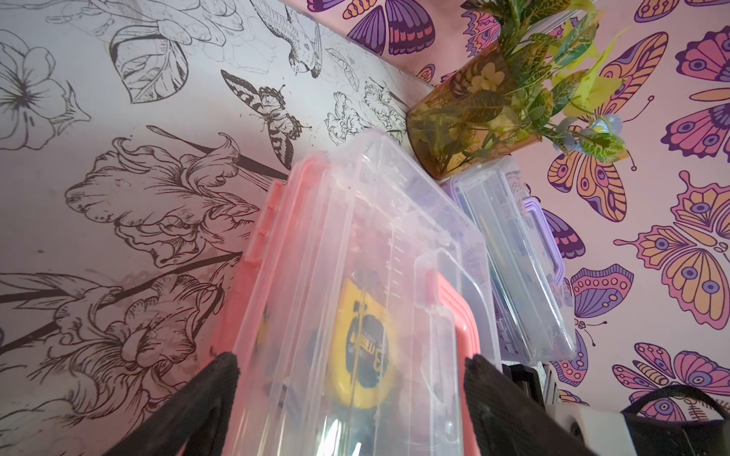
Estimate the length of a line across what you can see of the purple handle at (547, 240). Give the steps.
Real span ≈ 12.1 cm
Edge pixels: (529, 197), (563, 278)
Span in the image = √((563 - 529)² + (278 - 197)²) = 88 px
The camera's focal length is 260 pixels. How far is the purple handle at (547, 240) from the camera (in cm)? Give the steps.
Depth = focal length · real span / span in the image = 260 · 12.1 / 88 = 35.8 cm
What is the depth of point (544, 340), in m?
0.324
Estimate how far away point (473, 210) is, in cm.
34.3
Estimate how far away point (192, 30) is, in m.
0.216
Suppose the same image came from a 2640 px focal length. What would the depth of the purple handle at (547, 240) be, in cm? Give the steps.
Depth = focal length · real span / span in the image = 2640 · 12.1 / 88 = 363.0 cm
